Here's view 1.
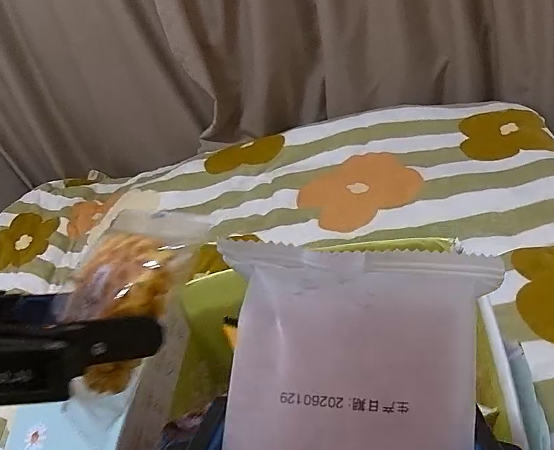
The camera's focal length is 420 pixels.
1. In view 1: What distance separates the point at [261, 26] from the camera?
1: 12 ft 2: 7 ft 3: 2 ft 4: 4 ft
4: 4 ft
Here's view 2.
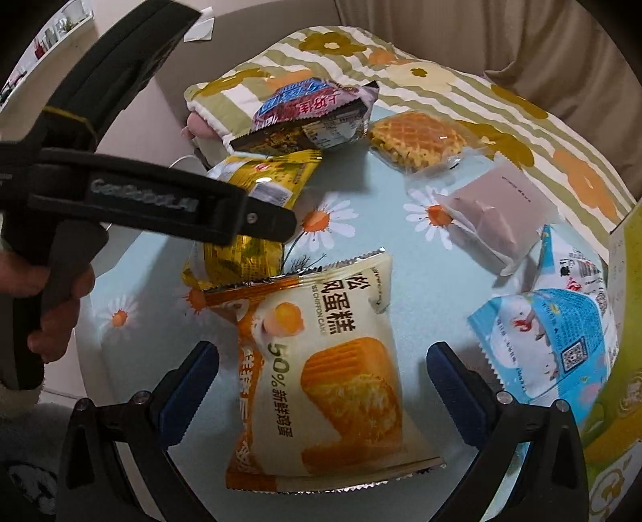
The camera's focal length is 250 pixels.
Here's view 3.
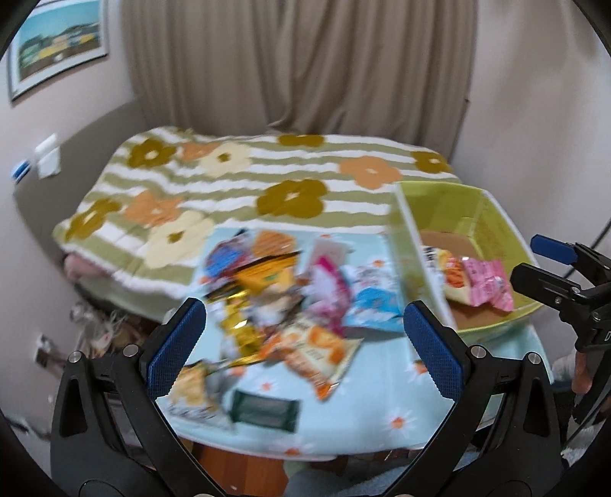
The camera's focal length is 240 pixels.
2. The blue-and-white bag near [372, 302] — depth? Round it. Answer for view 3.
1 ft
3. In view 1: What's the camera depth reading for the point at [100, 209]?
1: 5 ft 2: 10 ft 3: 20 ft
1: 5 ft
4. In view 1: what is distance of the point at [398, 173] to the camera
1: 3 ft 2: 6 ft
1: 3 ft
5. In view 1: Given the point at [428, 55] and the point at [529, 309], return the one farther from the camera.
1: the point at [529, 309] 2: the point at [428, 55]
2: the point at [428, 55]
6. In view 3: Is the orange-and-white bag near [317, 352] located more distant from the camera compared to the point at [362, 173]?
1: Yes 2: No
2: No
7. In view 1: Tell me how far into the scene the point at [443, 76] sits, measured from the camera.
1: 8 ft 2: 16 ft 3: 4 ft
3: 4 ft
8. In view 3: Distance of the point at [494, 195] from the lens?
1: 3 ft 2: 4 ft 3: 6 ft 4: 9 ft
1: 3 ft
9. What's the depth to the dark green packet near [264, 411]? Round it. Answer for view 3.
1 ft
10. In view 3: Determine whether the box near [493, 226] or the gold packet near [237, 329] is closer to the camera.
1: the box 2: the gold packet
2: the gold packet
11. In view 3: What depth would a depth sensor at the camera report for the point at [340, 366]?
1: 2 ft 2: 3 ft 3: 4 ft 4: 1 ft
4: 1 ft
